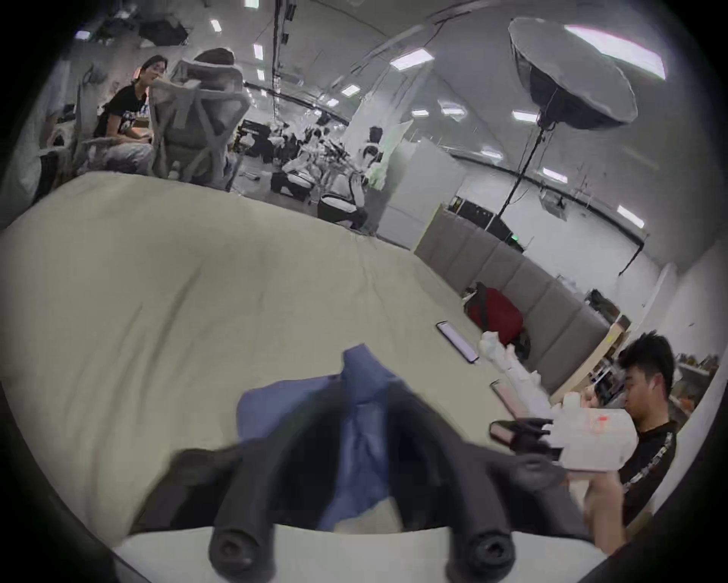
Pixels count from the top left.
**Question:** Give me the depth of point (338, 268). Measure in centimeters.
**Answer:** 65 centimeters

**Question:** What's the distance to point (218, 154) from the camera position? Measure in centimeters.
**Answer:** 74 centimeters

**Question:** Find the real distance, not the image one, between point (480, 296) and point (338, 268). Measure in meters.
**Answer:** 0.58 meters

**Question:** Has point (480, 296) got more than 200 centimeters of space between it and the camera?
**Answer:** No

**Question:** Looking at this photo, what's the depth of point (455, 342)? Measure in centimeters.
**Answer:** 58 centimeters

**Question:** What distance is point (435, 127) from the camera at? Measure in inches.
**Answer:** 224 inches

